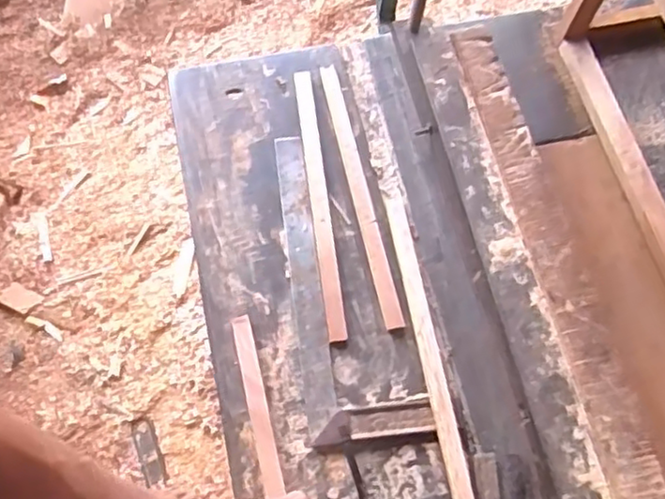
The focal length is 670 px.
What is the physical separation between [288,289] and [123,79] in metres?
1.121

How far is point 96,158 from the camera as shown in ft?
4.888

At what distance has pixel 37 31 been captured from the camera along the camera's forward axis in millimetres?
1649

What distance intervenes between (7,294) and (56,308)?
11.8 cm

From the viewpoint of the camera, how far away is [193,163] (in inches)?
26.29

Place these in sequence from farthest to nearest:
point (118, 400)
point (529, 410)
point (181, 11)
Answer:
point (181, 11), point (118, 400), point (529, 410)

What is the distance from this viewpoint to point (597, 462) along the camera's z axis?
0.539 m

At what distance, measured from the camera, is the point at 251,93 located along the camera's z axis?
70.4 cm

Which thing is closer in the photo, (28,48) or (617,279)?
(617,279)

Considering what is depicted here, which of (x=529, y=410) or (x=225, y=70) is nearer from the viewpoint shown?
(x=529, y=410)

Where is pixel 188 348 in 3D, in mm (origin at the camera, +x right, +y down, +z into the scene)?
(-276, 191, 1273)

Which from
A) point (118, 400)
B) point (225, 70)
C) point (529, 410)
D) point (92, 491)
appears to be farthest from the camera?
point (118, 400)

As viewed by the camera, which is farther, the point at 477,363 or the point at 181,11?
the point at 181,11

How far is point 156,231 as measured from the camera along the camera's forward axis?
1383mm

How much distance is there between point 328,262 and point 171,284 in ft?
2.530

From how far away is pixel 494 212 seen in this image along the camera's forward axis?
614 millimetres

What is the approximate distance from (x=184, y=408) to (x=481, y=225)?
81.6 cm

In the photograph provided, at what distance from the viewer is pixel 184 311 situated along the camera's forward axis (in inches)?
50.89

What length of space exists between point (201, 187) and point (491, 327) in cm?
30.6

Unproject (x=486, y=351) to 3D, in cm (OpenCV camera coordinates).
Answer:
(13.7, 9.1, 60.7)

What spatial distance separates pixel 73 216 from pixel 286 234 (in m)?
0.917

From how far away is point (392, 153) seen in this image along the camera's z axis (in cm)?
69.4

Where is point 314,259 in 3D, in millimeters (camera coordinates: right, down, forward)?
(-17, 9, 633)
